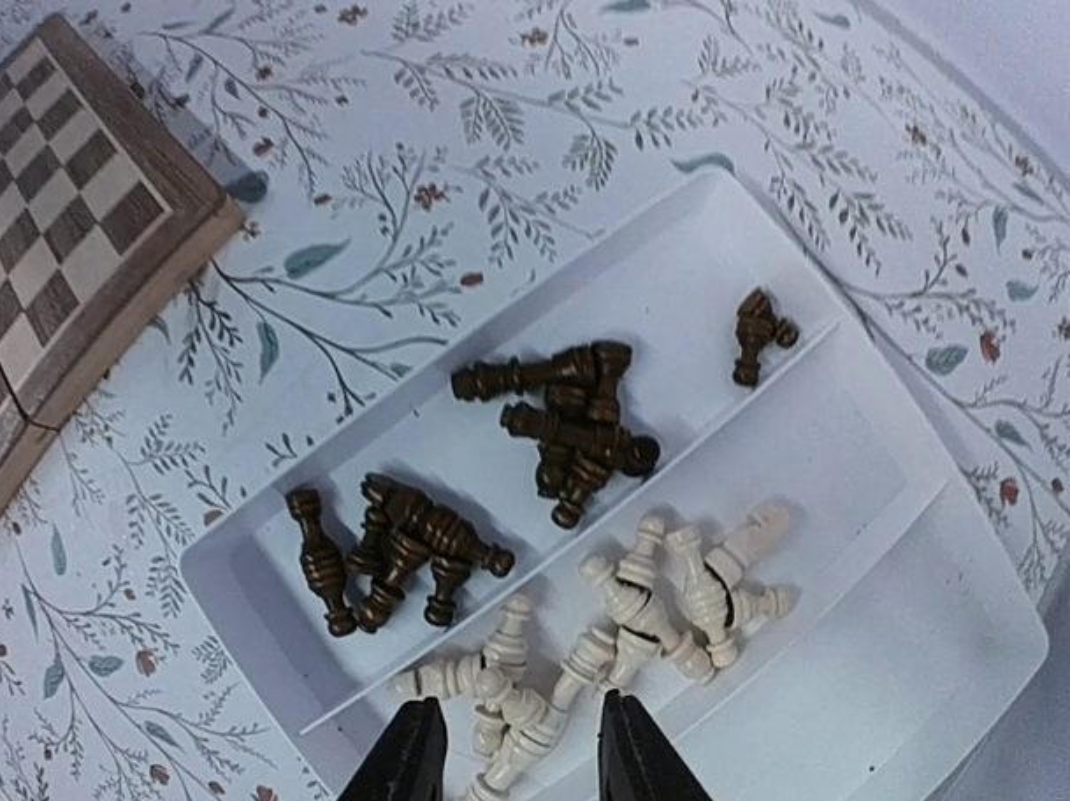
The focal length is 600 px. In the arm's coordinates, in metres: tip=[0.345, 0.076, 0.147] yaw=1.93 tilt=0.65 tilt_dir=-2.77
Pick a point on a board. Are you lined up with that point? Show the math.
Board: at (83, 215)
Where the gripper would land if lowered straight down: (522, 627)
Error right in the image ≈ -0.213 m
Error up in the image ≈ 0.186 m
Image right, in the arm's axes = (cos(yaw), sin(yaw)) = (cos(1.93), sin(1.93)) = (-0.352, 0.936)
Image up, in the arm's axes = (-sin(yaw), cos(yaw)) = (-0.936, -0.352)
Move = error right × image right + error up × image up = -0.213 × (-0.352, 0.936) + 0.186 × (-0.936, -0.352) = (-0.099, -0.265) m
New position = tip + move = (0.345, 0.076) + (-0.099, -0.265) = (0.246, -0.189) m
Distance to move = √((-0.099)² + (-0.265)²) = 0.283 m
Lined up (within 0.02 m)? 0.283 ≥ 0.02, so no
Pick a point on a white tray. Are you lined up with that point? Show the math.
White tray: at (861, 694)
Where the gripper would land if lowered straight down: (522, 627)
Error right in the image ≈ 0.146 m
Error up in the image ≈ -0.046 m
Image right, in the arm's axes = (cos(yaw), sin(yaw)) = (cos(1.93), sin(1.93)) = (-0.352, 0.936)
Image up, in the arm's axes = (-sin(yaw), cos(yaw)) = (-0.936, -0.352)
Move = error right × image right + error up × image up = 0.146 × (-0.352, 0.936) + (-0.046) × (-0.936, -0.352) = (-0.008, 0.153) m
New position = tip + move = (0.345, 0.076) + (-0.008, 0.153) = (0.337, 0.229) m
Distance to move = √((-0.008)² + 0.153²) = 0.153 m
Lined up (within 0.02 m)? 0.153 ≥ 0.02, so no
